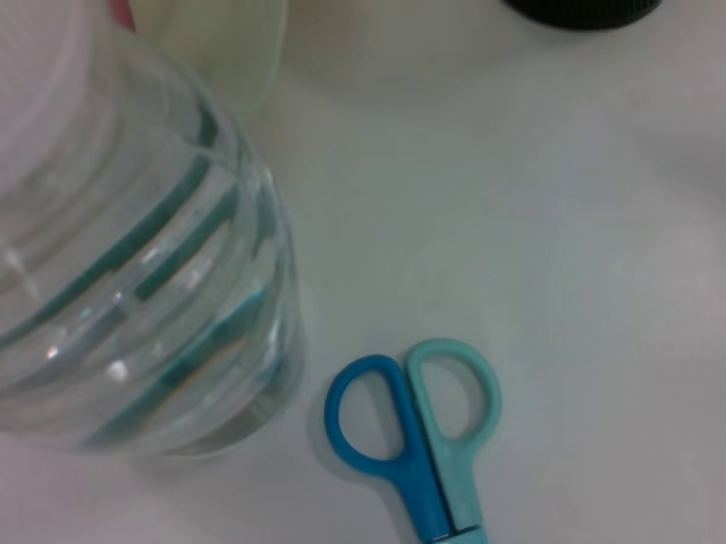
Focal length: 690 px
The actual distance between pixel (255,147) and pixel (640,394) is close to 14.6 centimeters.
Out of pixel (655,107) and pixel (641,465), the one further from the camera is pixel (655,107).
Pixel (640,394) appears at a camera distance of 21.5 centimeters.
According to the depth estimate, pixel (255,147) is 23.1 centimeters from the camera.
